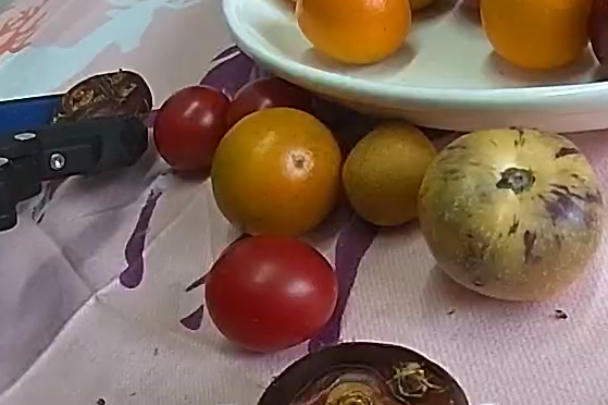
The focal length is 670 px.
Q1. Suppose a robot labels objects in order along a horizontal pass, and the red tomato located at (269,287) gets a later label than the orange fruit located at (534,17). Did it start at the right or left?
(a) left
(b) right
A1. b

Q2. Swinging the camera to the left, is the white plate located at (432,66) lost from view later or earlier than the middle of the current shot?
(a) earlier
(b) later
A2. a

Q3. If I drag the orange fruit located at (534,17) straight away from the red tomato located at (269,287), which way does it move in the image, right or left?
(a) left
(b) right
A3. b

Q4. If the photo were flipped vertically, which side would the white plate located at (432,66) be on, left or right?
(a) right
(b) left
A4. a

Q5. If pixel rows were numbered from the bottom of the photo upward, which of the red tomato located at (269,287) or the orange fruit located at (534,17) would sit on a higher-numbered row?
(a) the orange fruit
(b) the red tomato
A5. a

